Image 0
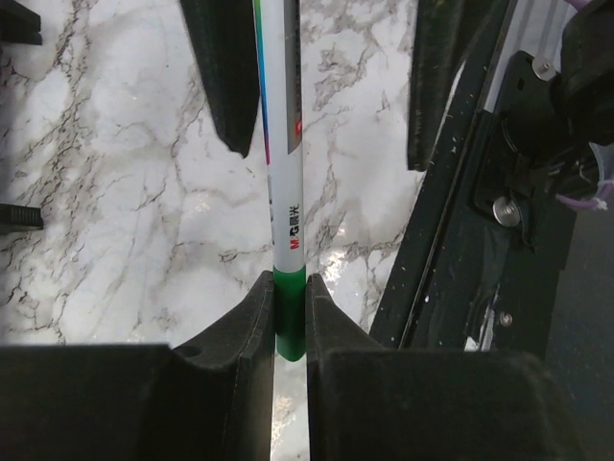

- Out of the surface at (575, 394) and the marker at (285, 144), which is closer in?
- the marker at (285, 144)
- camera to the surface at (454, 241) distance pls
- 332 mm
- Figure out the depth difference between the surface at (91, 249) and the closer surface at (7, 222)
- 35 mm
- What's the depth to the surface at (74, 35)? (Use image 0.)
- 286 mm
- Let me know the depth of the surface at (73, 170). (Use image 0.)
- 264 mm
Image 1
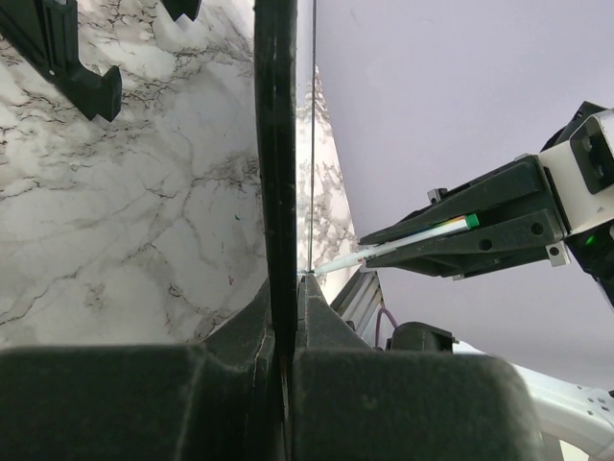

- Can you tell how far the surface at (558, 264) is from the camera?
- 246 mm
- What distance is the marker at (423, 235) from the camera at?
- 267 mm
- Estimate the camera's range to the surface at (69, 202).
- 203 mm
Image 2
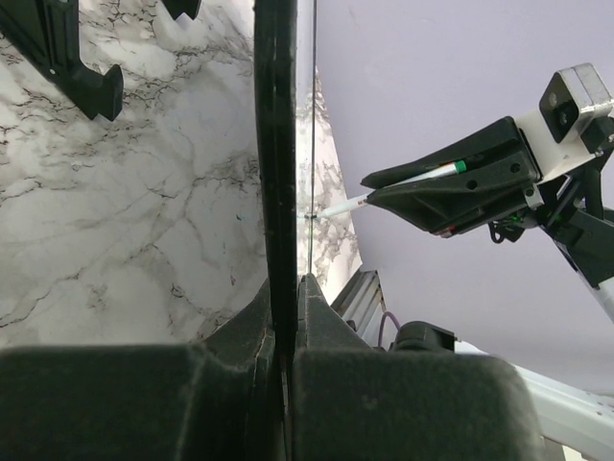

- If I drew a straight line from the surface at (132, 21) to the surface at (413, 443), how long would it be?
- 320 mm
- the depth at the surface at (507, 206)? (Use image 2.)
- 302 mm
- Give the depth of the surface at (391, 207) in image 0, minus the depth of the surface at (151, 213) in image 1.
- 66 mm
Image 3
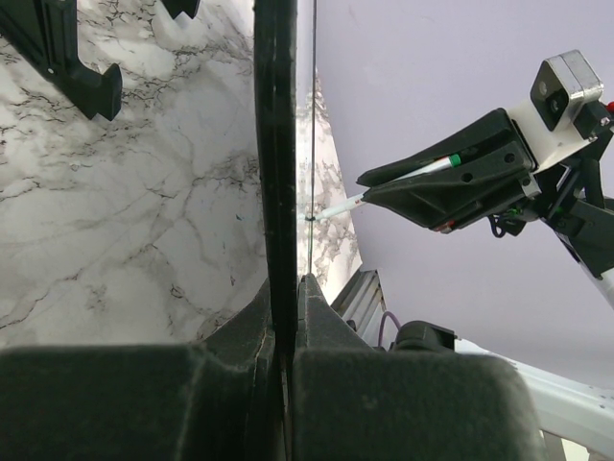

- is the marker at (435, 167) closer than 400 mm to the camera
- yep
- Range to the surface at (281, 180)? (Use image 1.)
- 73 mm
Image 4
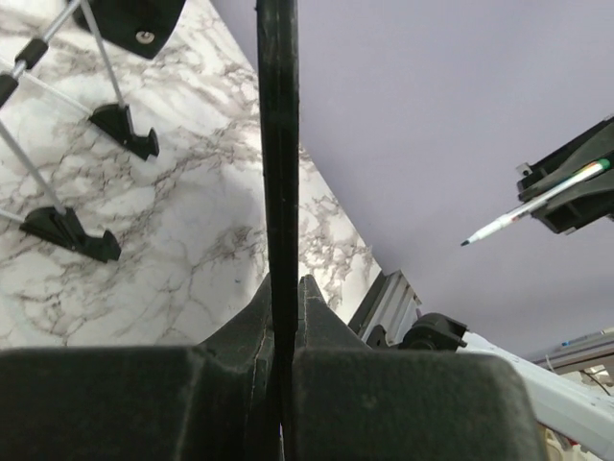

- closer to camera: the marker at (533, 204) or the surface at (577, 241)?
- the marker at (533, 204)
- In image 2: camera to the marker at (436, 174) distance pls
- 300 mm
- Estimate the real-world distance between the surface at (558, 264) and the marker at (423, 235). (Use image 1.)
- 89 mm
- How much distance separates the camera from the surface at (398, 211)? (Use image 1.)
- 730 mm
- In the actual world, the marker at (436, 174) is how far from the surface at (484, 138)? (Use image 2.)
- 47 mm
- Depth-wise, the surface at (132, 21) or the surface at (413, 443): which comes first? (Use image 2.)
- the surface at (413, 443)
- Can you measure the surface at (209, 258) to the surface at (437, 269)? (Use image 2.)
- 547 mm
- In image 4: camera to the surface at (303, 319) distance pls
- 95 mm
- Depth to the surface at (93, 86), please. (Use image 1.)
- 202 mm
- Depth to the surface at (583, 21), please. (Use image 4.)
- 567 mm
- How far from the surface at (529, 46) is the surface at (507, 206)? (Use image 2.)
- 446 mm
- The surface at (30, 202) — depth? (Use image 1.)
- 185 mm
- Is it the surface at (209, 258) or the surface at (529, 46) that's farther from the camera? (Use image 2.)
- the surface at (529, 46)
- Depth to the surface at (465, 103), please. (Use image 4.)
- 674 mm
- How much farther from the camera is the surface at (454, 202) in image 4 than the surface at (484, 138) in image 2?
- 441 mm
